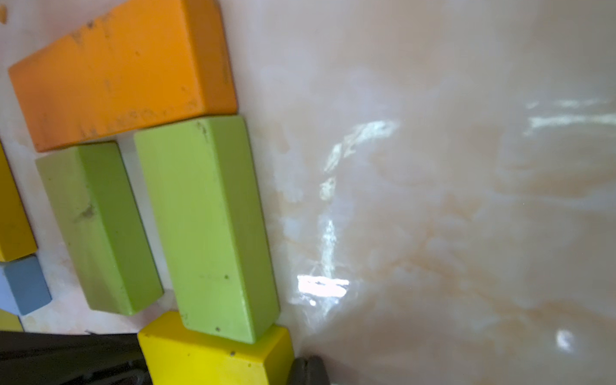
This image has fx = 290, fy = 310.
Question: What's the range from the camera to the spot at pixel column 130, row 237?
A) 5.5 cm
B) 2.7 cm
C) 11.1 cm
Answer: C

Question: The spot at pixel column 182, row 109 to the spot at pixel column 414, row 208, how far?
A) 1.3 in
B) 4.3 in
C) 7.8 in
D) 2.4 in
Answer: D

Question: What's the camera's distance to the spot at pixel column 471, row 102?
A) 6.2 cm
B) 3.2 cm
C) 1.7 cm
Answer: A

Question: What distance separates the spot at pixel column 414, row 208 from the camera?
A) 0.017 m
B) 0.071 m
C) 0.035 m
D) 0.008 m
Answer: B

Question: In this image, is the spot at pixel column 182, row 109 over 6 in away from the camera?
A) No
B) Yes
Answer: A

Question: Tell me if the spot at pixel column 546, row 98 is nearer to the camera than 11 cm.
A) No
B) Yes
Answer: B

